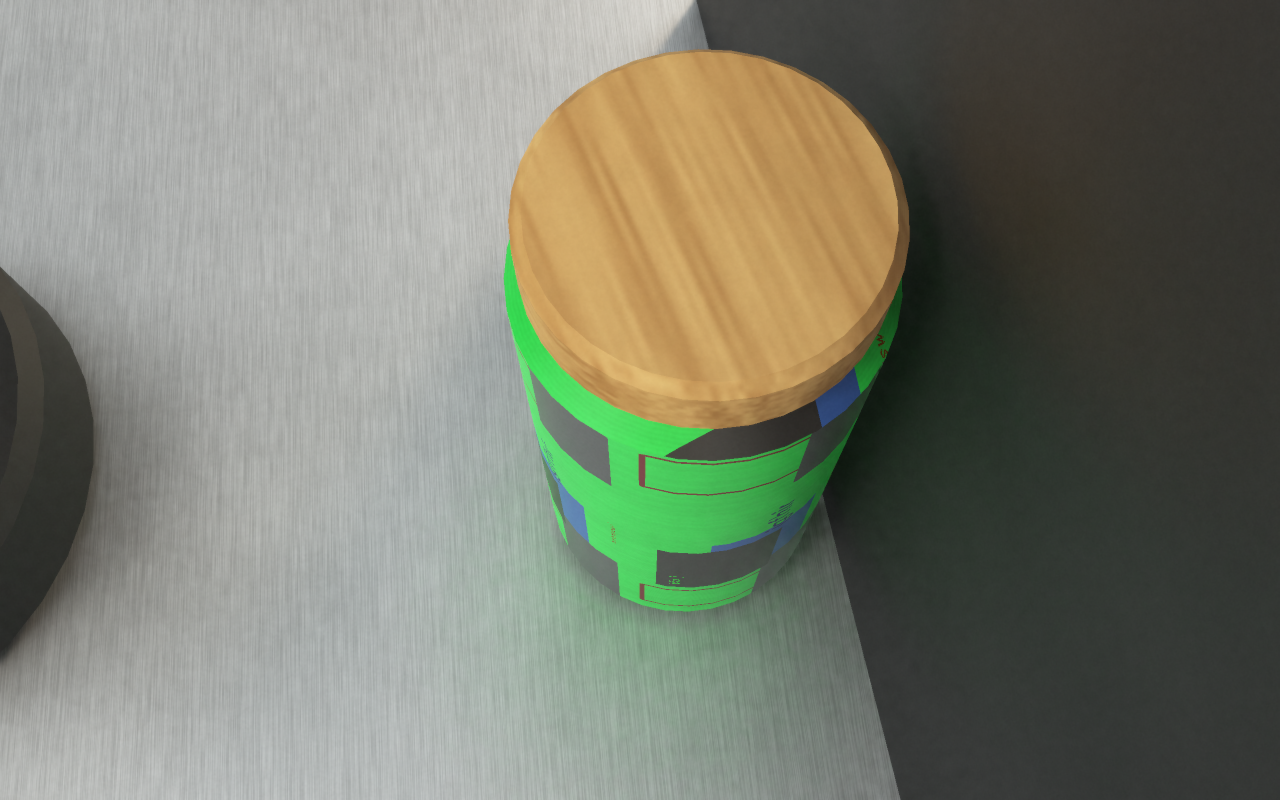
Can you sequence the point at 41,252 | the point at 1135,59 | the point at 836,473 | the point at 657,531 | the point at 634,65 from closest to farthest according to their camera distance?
the point at 1135,59 → the point at 634,65 → the point at 657,531 → the point at 836,473 → the point at 41,252

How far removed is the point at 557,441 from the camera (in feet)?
0.679

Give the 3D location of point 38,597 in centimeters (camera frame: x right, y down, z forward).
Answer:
(-14.1, 4.6, 28.5)

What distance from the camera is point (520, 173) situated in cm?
17.8

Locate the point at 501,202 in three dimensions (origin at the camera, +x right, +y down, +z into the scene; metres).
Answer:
(-0.038, -0.054, 0.331)

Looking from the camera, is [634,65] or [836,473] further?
[836,473]

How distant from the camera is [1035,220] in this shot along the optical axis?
147 mm

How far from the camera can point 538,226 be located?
0.174 meters

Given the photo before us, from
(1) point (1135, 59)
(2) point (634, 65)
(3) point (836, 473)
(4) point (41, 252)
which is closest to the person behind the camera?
(1) point (1135, 59)

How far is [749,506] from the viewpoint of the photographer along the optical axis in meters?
0.209

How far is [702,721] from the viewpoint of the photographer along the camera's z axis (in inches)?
11.06

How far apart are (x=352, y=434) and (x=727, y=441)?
6.00 inches

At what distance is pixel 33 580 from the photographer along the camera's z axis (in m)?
0.281

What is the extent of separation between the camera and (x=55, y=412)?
0.282m

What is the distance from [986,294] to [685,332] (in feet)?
0.136

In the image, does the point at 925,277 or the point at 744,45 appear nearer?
the point at 925,277

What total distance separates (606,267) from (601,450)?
0.109ft

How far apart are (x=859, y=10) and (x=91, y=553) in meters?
0.219

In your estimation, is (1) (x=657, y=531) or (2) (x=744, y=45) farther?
(2) (x=744, y=45)

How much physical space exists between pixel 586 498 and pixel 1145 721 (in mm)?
109

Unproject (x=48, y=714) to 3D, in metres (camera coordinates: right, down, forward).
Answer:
(-0.137, 0.073, 0.282)

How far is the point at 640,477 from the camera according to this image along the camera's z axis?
19.4 cm

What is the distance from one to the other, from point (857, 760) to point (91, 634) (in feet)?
0.597
